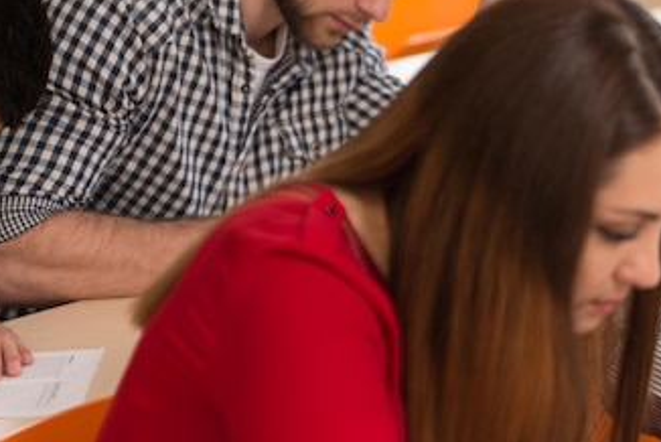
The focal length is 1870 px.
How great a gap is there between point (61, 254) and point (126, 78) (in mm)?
269

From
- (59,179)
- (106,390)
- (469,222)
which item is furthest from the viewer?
(59,179)

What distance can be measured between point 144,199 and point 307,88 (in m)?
0.33

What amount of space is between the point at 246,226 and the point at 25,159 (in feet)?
3.95

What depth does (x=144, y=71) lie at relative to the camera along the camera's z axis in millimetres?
2673

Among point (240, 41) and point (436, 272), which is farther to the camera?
point (240, 41)

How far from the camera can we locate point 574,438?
1.57 metres

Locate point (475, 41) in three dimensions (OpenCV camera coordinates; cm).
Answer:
(11, -14, 142)

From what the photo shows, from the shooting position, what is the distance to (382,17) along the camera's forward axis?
9.32 ft

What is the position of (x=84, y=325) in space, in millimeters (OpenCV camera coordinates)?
(-321, 136, 2460)

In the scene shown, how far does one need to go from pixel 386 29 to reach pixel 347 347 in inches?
119

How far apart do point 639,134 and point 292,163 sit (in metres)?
1.47

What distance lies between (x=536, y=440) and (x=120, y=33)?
51.5 inches

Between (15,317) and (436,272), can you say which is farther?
(15,317)

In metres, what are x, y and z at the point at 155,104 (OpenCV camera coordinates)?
(-0.25, -0.17, 2.70)

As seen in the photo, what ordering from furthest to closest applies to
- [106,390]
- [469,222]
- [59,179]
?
[59,179] → [106,390] → [469,222]

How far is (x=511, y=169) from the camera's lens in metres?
1.39

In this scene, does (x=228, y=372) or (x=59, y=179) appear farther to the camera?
(x=59, y=179)

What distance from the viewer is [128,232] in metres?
2.64

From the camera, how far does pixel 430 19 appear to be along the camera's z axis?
4.45 meters

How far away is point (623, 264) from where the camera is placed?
57.5 inches

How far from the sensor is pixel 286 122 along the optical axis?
2.86m

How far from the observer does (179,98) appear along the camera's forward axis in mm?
2710
